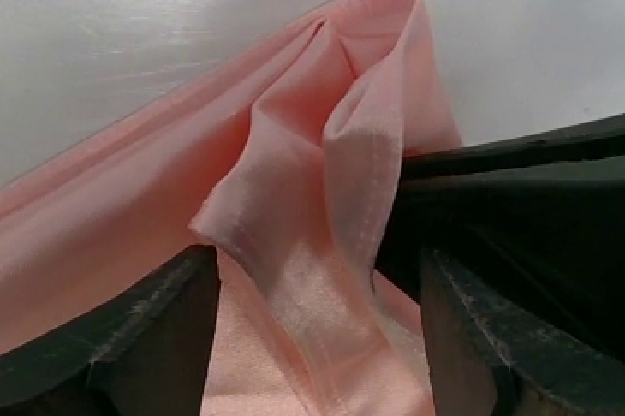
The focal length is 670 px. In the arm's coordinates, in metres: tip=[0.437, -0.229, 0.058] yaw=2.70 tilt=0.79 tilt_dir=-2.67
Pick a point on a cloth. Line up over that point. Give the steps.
Cloth: at (267, 161)
Going straight down, the gripper lands at: (283, 234)
Gap right in the picture ≈ -0.003 m
Gap up in the picture ≈ 0.018 m
Picture right, in the arm's axes = (cos(yaw), sin(yaw)) = (cos(2.70), sin(2.70)) = (-0.904, 0.427)
Picture up, in the arm's axes = (-sin(yaw), cos(yaw)) = (-0.427, -0.904)
Move = gap right · picture right + gap up · picture up = -0.003 · (-0.904, 0.427) + 0.018 · (-0.427, -0.904) = (-0.005, -0.018) m
Goal = tip + move = (0.437, -0.229) + (-0.005, -0.018) = (0.432, -0.247) m
Distance to move = √((-0.005)² + (-0.018)²) = 0.019 m
Already lined up (within 0.02 m)? 0.019 < 0.02, so yes
